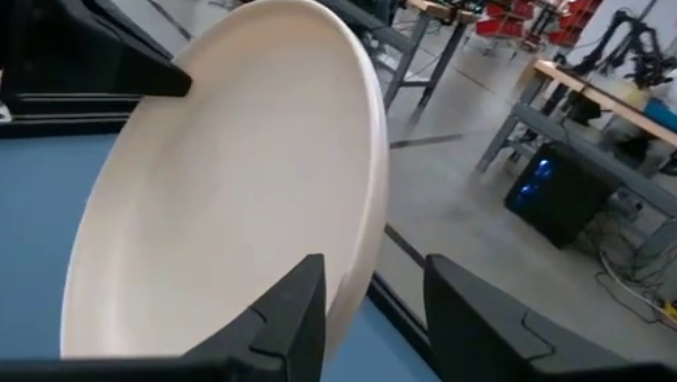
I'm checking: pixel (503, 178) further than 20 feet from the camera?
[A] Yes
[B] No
B
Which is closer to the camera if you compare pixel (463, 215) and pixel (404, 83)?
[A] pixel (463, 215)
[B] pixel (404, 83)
A
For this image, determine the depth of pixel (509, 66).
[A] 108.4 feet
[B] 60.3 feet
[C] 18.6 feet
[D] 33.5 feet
C
